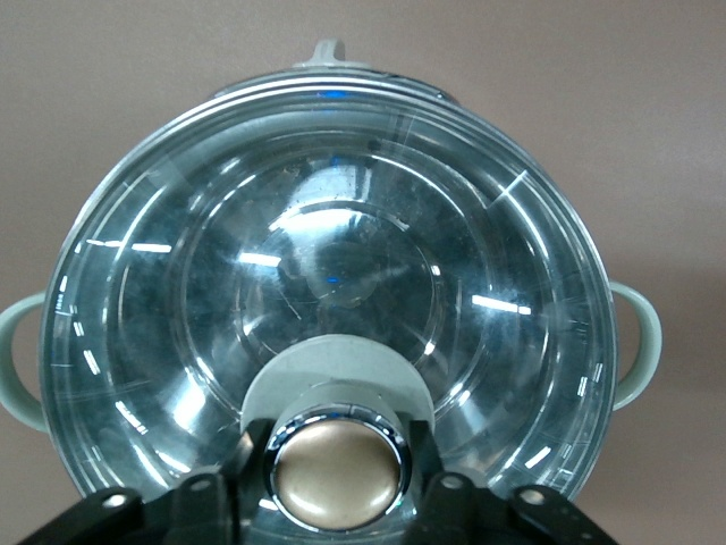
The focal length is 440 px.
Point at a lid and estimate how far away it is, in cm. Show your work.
Location: (321, 201)
Endpoints: (51, 283), (604, 280)
Apparent span = sqrt((604 - 51)^2 + (283 - 280)^2) = 553 px
Physical span ≈ 22.3 cm
Depth = focal length * physical span / apparent span = 440 * 22.3 / 553 = 17.7 cm
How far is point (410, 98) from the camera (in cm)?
15.5
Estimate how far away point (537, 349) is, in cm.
19.0
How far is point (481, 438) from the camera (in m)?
0.194
